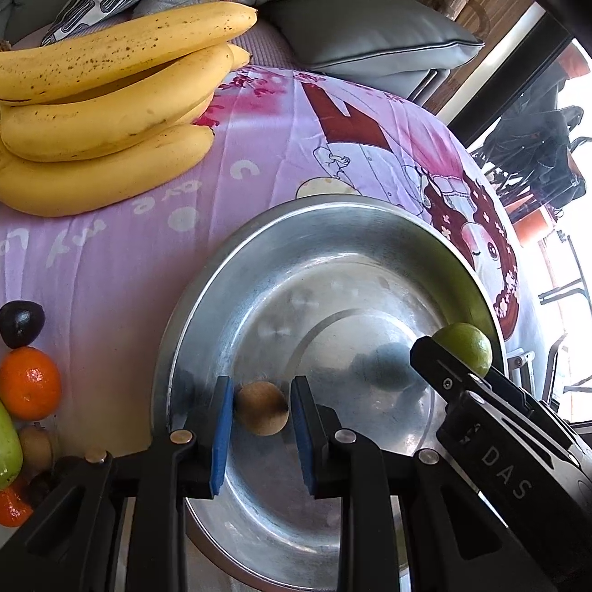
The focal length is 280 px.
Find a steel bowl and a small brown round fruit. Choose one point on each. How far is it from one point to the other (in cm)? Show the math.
Steel bowl: pixel (325, 288), depth ≈ 16.4 cm
Small brown round fruit: pixel (262, 410), depth ≈ 11.9 cm
Gap in the image plane ≈ 6.9 cm
Depth gap = 16.4 - 11.9 = 4.5 cm
Total distance = sqrt(gap in the image plane^2 + depth gap^2) = sqrt(6.9^2 + 4.5^2) = 8.2 cm
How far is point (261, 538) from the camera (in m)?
0.109
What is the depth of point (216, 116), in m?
0.191
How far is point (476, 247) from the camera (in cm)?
21.0
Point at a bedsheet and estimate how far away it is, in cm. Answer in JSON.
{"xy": [107, 274], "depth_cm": 13.9}
